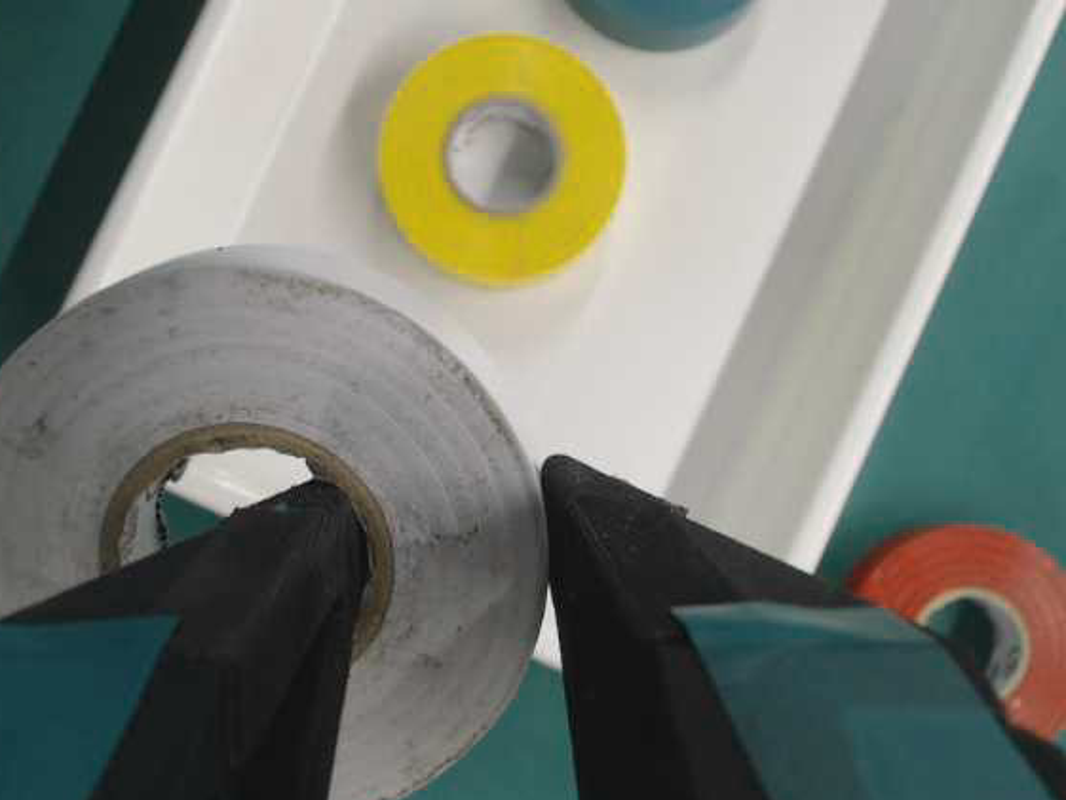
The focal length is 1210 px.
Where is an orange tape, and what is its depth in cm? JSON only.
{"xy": [916, 571], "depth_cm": 36.2}
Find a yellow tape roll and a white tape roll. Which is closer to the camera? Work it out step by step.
Yellow tape roll: pixel (493, 236), depth ≈ 36.0 cm
White tape roll: pixel (240, 346), depth ≈ 13.7 cm
Depths: 13.7 < 36.0
Closer: white tape roll
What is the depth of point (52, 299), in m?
0.380
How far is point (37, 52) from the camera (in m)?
0.381
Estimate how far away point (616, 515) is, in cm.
13.4
